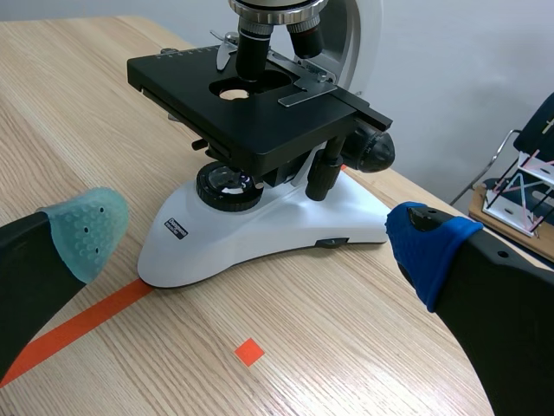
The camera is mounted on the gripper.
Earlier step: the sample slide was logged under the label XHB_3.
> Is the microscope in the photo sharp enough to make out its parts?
Yes, the microscope is reasonably sharp and its parts are easy to make out.
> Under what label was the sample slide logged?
XHB_3
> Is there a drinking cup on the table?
No, there is no drinking cup on the table.
> How far off is the point at [359, 133] from the microscope near [260, 217]?
about 12.6 cm
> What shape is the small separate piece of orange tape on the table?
Roughly a square or diamond
